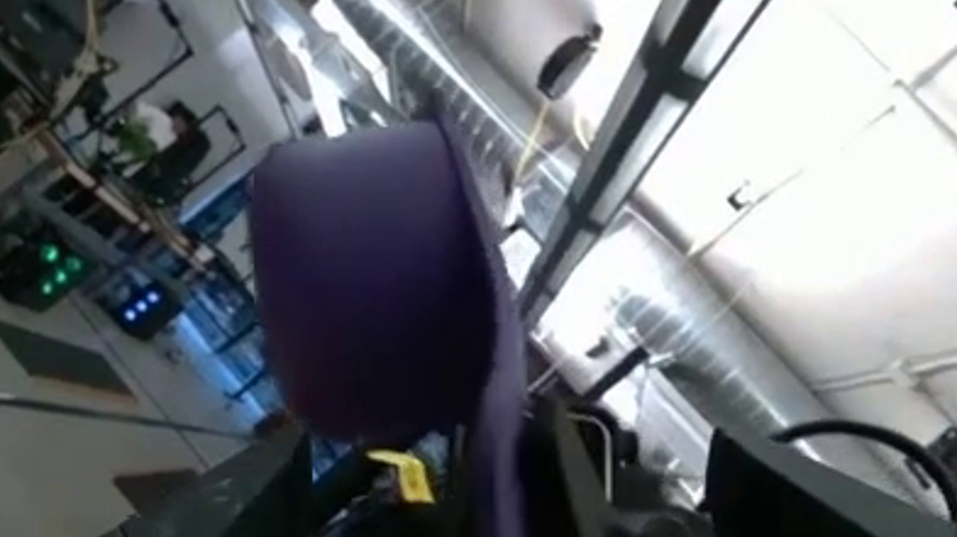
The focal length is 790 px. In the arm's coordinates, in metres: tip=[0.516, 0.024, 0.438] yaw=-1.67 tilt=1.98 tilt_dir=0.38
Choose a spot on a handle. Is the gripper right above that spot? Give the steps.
Handle: at (499, 467)
Spot straight below the gripper: (509, 477)
Gap right in the picture ≈ -0.002 m
Gap up in the picture ≈ 0.004 m
Picture right, in the arm's axes = (cos(yaw), sin(yaw)) = (cos(-1.67), sin(-1.67)) = (-0.099, -0.995)
Picture up, in the arm's axes = (-sin(yaw), cos(yaw)) = (0.995, -0.099)
Move = gap right × picture right + gap up × picture up = -0.002 × (-0.099, -0.995) + 0.004 × (0.995, -0.099) = (0.004, 0.002) m
Target = tip + move = (0.516, 0.024) + (0.004, 0.002) = (0.520, 0.026) m
Distance to move = √(0.004² + 0.002²) = 0.004 m
Lined up (within 0.02 m)? 0.004 < 0.02, so yes
